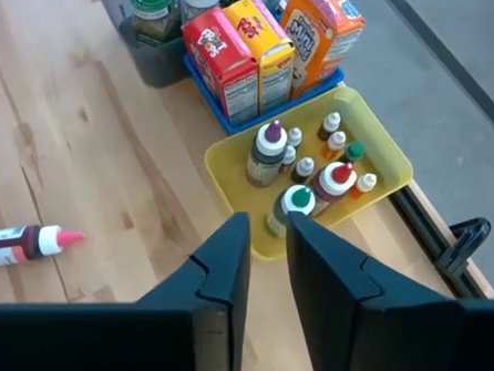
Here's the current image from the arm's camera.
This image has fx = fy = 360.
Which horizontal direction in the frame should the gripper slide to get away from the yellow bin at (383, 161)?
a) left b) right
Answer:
a
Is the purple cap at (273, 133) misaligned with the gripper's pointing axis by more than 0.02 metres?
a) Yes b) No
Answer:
a
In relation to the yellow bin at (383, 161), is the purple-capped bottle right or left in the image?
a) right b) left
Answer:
b
